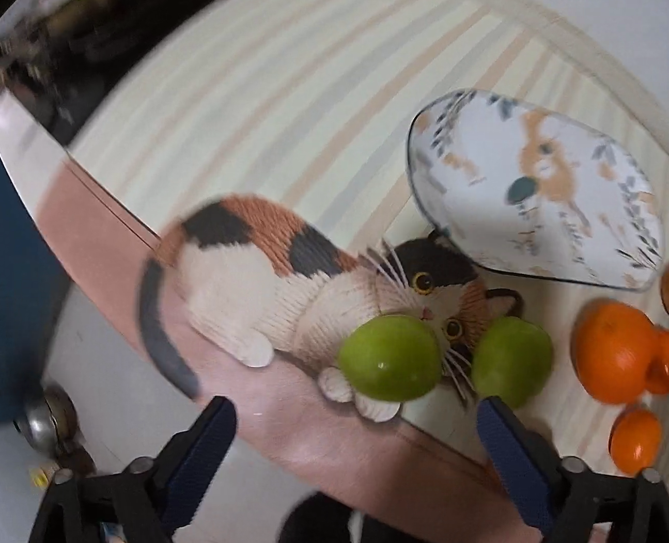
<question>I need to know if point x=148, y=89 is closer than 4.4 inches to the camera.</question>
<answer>No.</answer>
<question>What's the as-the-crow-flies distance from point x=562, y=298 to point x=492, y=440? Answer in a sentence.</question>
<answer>They're about 7.0 inches apart.</answer>
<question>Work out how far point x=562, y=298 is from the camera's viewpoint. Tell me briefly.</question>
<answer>Depth: 7.9 inches.</answer>
